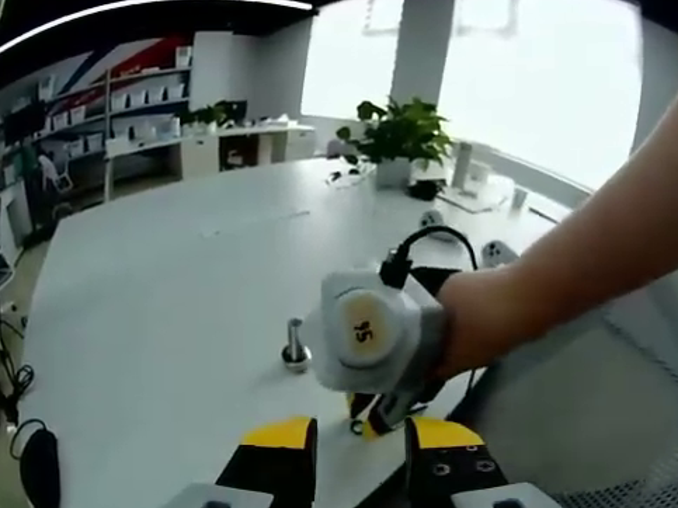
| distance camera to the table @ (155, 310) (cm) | 41.7 |
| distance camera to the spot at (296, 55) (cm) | 402.3 |
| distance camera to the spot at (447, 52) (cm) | 219.0 |
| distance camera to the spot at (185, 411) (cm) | 27.3 |
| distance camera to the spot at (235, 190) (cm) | 97.1 |
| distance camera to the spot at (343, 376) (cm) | 16.2 |
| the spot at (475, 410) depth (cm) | 29.1 |
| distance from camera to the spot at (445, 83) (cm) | 241.0 |
